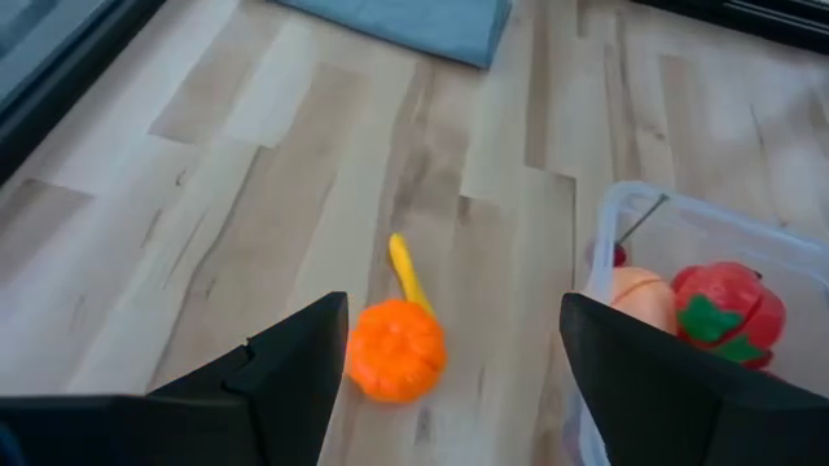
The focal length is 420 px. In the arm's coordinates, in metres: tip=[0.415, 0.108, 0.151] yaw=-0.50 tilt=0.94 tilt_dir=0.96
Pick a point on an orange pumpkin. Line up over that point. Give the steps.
Orange pumpkin: pixel (395, 363)
Spot straight below the gripper: (406, 406)
Gap right in the image ~ -0.007 m
Gap up in the image ~ 0.018 m
Image right, in the arm's axes = (cos(yaw), sin(yaw)) = (cos(-0.50), sin(-0.50)) = (0.878, -0.479)
Image up, in the arm's axes = (-sin(yaw), cos(yaw)) = (0.479, 0.878)
Move = gap right * image right + gap up * image up = -0.007 * (0.878, -0.479) + 0.018 * (0.479, 0.878) = (0.002, 0.019) m
Goal = tip + move = (0.415, 0.108) + (0.002, 0.019) = (0.417, 0.127) m
Distance to move = sqrt(0.002**2 + 0.019**2) = 0.019 m
Lined up before moving (within 0.02 m)? 0.019 < 0.02, so yes
